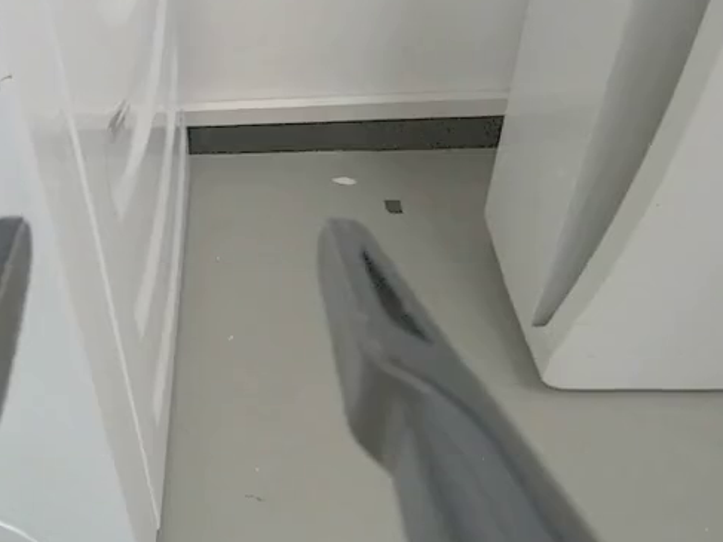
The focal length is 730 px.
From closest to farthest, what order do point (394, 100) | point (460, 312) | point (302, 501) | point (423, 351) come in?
point (423, 351) → point (302, 501) → point (460, 312) → point (394, 100)

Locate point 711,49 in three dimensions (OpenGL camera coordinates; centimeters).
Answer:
(17.5, 11.5, -42.1)

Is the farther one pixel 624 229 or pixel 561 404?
pixel 561 404

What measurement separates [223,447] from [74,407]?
0.286 m

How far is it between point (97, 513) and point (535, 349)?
387mm

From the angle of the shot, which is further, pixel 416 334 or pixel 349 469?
pixel 349 469

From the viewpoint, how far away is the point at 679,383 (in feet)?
2.161

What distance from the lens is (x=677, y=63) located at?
475mm

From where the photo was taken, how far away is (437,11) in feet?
2.472

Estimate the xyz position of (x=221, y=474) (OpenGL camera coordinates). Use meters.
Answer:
(-0.110, -0.160, -0.582)

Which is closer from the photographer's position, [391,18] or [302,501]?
[302,501]

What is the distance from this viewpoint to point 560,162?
1.879 ft

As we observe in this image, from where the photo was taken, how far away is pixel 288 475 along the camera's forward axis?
58.9 centimetres

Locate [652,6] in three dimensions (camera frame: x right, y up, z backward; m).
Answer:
(0.158, 0.148, -0.449)

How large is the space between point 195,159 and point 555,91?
427 mm

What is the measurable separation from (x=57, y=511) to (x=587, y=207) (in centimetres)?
40.3

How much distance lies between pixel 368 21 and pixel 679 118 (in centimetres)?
37.6

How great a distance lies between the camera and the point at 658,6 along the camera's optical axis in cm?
44.9

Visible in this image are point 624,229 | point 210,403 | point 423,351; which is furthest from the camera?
point 210,403

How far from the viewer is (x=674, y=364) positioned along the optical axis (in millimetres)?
637

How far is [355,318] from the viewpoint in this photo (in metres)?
0.098

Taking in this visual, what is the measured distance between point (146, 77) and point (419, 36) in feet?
1.197

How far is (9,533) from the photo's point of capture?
412 millimetres
